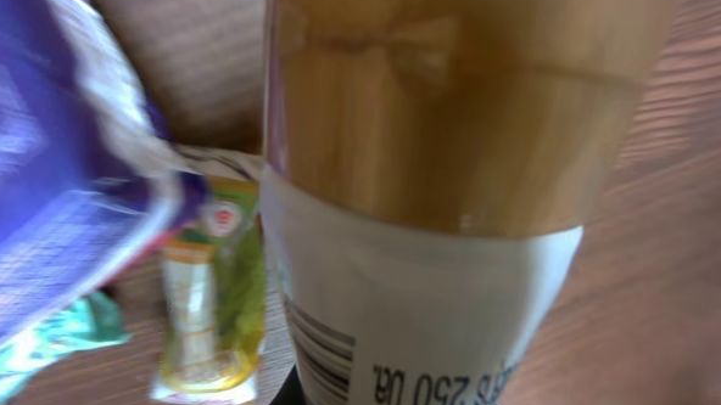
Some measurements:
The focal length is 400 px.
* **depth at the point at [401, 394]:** 60 mm
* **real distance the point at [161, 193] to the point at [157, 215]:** 7 mm
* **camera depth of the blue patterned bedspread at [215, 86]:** Not found
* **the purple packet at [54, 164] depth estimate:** 104 mm
